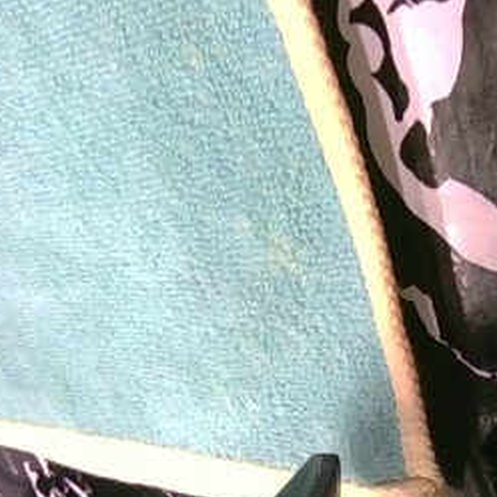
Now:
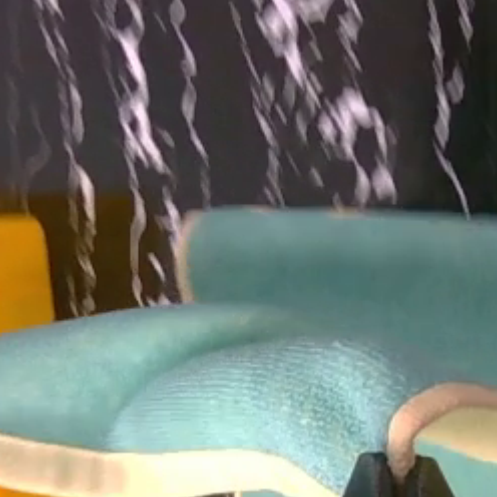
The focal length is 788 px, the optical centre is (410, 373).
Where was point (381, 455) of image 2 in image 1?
moved
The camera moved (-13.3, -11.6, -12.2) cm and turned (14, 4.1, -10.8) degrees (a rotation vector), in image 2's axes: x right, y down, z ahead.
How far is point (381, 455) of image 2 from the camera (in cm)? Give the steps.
Match in image 1: it moved, so can't triangulate
Depth by eye: about 14.4 cm
